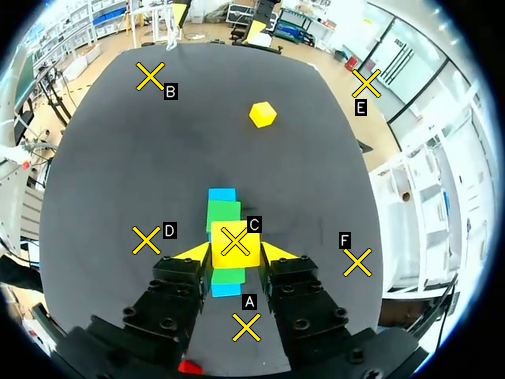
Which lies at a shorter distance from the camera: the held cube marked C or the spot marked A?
the held cube marked C

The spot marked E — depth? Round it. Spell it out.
two hundred sixty-three centimetres

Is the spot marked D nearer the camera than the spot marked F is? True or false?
true

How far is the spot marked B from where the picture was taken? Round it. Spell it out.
twenty-seven centimetres

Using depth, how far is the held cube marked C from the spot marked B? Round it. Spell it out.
thirty-eight centimetres

